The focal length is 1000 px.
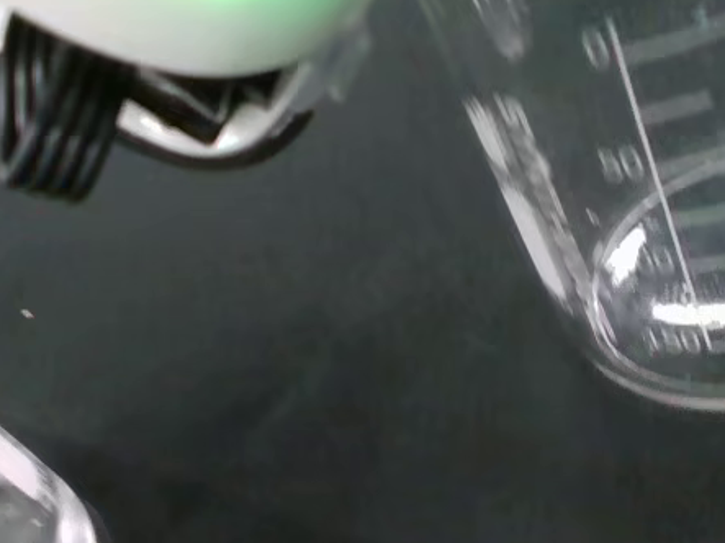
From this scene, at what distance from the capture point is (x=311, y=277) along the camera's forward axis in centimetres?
23.4

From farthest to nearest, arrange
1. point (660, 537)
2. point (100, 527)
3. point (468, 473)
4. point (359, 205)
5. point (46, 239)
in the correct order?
point (46, 239) > point (359, 205) > point (100, 527) > point (468, 473) > point (660, 537)

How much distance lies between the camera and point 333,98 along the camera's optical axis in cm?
28.4

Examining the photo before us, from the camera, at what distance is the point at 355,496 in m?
0.18

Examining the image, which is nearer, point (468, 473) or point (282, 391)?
point (468, 473)

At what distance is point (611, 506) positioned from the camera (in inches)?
6.38

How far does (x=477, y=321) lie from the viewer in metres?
0.20

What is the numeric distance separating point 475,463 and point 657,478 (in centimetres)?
3.1

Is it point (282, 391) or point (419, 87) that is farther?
point (419, 87)

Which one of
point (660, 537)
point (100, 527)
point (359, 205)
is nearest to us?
point (660, 537)

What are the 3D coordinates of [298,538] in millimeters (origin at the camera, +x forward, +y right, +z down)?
(183, -12, 50)

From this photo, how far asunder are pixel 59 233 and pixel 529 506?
0.18 metres

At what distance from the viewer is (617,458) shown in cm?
16.7

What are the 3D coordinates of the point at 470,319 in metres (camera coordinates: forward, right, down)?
(0.203, 0.022, 0.010)

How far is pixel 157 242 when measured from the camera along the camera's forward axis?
0.27 m

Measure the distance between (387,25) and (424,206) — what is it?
0.09 m

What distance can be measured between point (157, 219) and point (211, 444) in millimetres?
93

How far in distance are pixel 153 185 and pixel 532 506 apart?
0.17 m

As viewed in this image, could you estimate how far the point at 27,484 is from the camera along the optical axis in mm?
183

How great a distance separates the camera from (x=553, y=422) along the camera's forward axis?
0.18 meters

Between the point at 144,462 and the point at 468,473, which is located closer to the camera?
the point at 468,473

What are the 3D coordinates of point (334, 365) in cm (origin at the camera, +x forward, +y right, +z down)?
(21.0, -0.6, 2.0)

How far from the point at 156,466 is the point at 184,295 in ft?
0.17
